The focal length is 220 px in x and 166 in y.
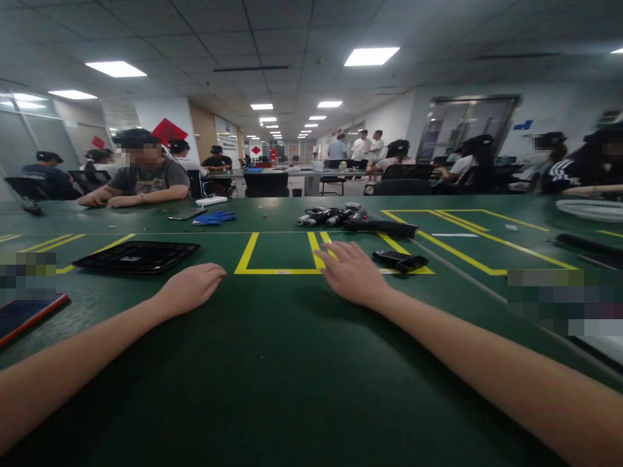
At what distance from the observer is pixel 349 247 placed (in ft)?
1.360

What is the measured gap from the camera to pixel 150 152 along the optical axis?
112.8cm

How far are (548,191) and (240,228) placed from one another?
226.6 cm

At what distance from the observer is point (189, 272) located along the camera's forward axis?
0.346 meters

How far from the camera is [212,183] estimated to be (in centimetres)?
292.0

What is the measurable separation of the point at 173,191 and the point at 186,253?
2.914ft

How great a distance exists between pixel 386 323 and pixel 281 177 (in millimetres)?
2002

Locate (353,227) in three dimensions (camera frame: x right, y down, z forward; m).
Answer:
(0.123, -0.028, 0.722)

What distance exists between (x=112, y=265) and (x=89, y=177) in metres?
3.156

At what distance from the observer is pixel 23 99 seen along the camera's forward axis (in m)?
3.567

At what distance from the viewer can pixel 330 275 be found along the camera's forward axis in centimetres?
38.8

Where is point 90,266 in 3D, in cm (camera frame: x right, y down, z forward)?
(-49.1, 10.0, 42.6)

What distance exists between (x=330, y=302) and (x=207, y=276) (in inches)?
8.31

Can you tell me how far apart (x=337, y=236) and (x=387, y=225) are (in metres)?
0.145

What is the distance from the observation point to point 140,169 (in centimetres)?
126.0

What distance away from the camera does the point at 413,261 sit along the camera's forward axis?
49.7 cm

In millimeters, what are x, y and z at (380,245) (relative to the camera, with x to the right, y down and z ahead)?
(172, 40, 625)

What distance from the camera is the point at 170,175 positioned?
1245 mm
